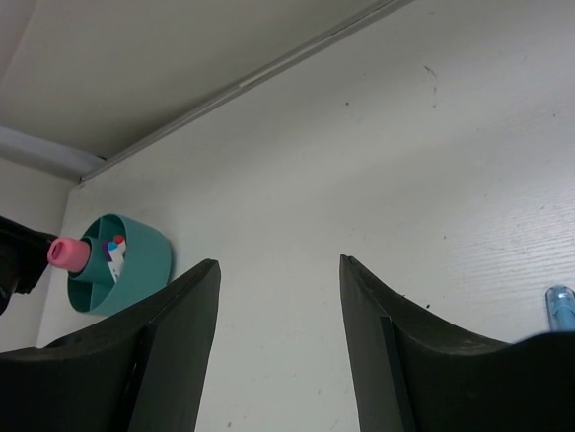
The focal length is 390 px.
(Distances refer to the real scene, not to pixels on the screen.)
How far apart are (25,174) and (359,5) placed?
792 mm

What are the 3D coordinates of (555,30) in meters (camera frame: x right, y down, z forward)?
(0.269, -0.186, 0.382)

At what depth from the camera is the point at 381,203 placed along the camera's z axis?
17.06 inches

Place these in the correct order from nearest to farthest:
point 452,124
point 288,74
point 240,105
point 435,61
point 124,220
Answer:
point 452,124, point 435,61, point 124,220, point 288,74, point 240,105

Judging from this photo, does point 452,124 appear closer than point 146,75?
Yes

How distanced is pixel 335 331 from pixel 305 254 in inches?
3.92

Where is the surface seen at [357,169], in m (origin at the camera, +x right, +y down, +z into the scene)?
(0.084, -0.056, 0.467)

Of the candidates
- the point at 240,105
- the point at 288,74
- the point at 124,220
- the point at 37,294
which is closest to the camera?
the point at 124,220

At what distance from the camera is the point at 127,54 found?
2.029 ft

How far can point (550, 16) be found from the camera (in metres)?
0.390

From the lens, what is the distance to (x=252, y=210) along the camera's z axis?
0.547m

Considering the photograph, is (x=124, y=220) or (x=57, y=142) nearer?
(x=124, y=220)

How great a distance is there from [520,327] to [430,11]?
38.5cm

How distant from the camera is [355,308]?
11.0 cm

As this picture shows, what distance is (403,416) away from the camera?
63 millimetres

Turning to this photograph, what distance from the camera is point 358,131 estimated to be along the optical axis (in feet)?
1.589

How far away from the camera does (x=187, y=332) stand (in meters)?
0.103

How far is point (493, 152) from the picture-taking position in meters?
0.379

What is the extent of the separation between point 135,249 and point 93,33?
1.063 feet

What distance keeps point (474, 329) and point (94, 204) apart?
77.0 cm

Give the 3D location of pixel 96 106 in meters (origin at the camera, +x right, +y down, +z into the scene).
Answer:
(-0.375, -0.215, 0.762)

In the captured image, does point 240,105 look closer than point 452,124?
No

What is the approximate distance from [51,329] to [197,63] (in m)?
0.586
